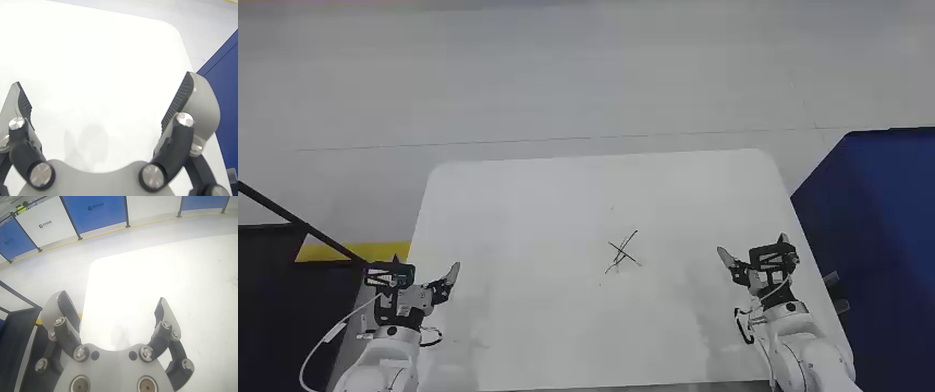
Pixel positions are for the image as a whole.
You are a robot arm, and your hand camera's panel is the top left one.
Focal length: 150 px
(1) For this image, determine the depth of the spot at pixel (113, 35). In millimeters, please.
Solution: 340 millimeters from the camera.
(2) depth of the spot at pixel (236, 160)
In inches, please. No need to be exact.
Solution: Somewhere near 12 inches.
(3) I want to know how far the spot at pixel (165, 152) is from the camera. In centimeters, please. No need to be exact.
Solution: About 8 centimeters from the camera.
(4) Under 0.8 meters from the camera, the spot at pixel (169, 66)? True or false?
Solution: true
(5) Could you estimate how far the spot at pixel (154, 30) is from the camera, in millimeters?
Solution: Around 389 millimeters.
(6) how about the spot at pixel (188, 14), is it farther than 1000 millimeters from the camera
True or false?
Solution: true
